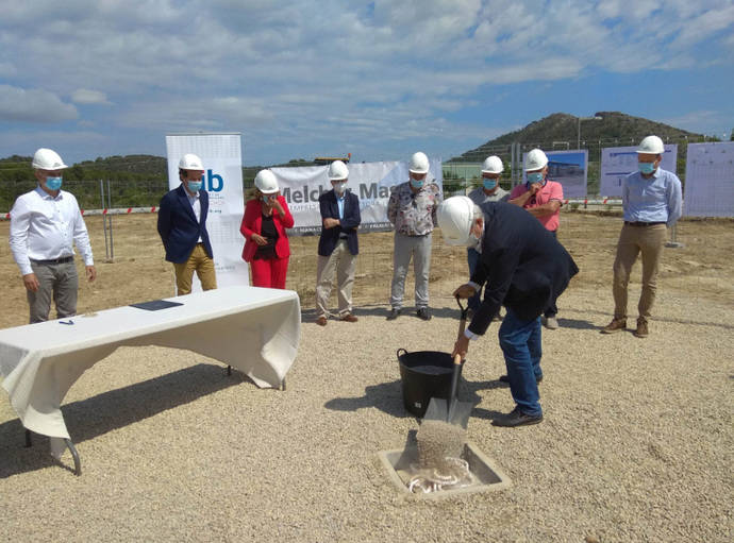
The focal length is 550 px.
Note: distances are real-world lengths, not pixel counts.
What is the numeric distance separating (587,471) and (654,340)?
10.4 feet

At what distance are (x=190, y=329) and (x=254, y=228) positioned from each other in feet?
6.33

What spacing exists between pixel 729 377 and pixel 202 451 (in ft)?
15.0

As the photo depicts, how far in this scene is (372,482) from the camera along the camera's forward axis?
11.0 ft

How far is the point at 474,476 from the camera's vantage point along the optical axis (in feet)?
11.5

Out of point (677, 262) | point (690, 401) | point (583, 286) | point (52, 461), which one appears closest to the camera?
point (52, 461)

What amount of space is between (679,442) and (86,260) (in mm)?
5301

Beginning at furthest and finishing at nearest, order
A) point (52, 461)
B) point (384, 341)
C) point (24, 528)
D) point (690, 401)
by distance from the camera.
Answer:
point (384, 341) → point (690, 401) → point (52, 461) → point (24, 528)

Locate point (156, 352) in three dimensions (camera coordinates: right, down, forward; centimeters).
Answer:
(-237, 91, 615)

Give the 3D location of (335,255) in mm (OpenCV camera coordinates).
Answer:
(-395, -201, 6863)

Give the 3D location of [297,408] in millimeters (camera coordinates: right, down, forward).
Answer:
(-574, 1131, 4492)

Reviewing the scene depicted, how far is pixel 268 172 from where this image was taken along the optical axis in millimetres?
6043

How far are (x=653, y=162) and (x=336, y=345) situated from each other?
404 cm

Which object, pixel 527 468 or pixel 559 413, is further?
pixel 559 413

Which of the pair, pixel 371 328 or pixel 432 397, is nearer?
pixel 432 397

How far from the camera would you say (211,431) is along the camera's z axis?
13.5 ft

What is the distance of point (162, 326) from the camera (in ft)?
12.3

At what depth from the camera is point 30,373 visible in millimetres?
3141

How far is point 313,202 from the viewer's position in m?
8.30

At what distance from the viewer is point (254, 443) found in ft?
12.8

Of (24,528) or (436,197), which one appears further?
(436,197)

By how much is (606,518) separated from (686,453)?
105 centimetres

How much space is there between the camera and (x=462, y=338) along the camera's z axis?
373 centimetres
